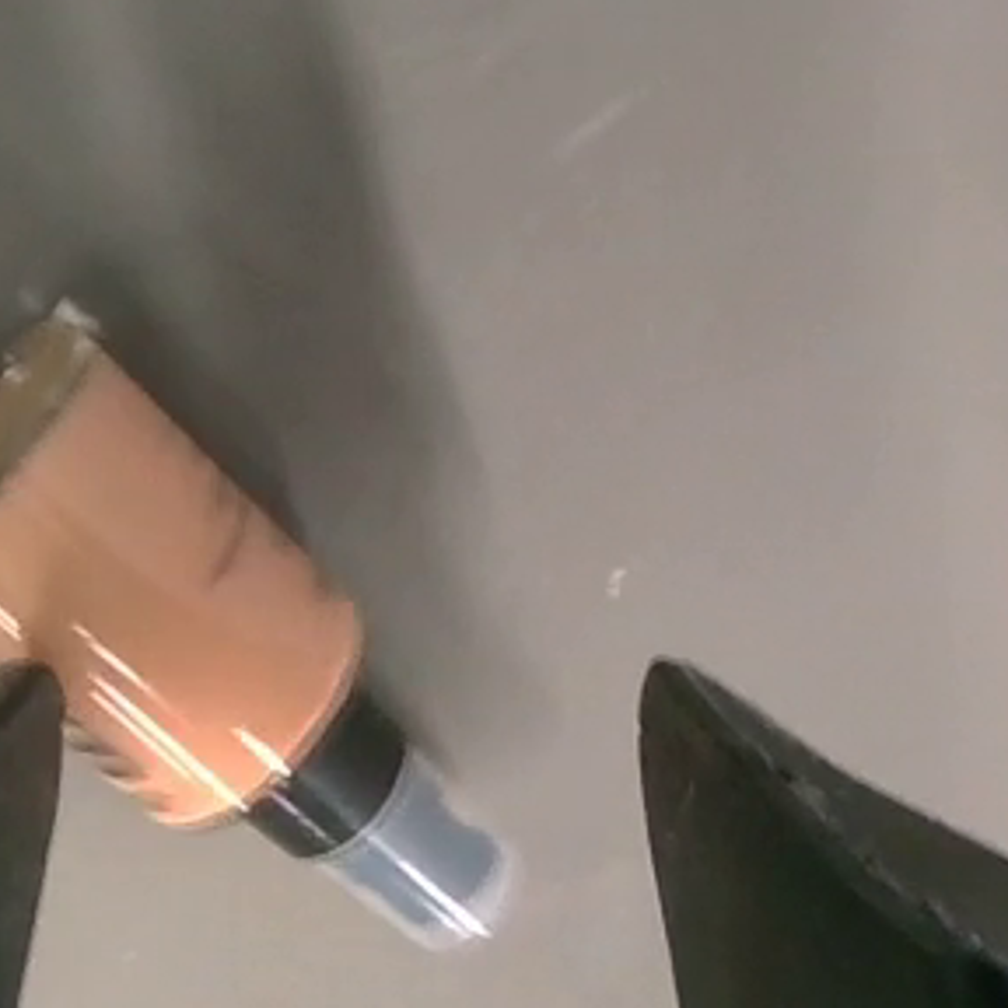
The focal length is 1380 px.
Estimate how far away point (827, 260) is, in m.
0.186
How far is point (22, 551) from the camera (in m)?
0.145
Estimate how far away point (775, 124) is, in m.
0.177
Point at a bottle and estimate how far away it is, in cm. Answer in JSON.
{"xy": [57, 526], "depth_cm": 14.6}
